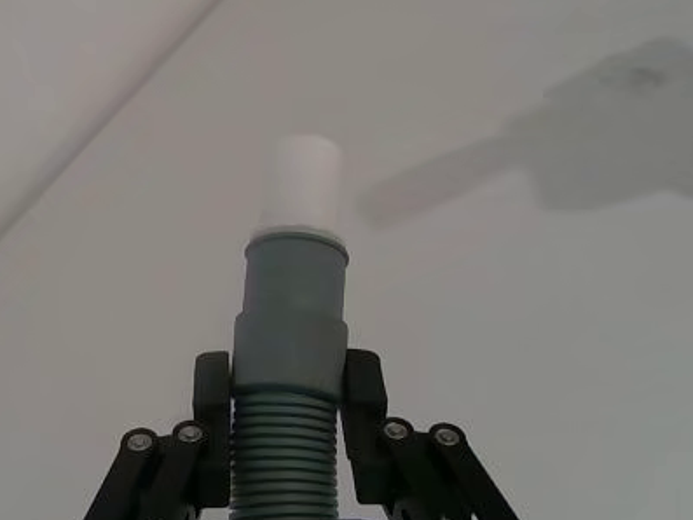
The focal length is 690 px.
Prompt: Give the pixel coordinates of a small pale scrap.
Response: not in the image

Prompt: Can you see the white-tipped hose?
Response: yes

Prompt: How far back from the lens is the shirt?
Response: not found

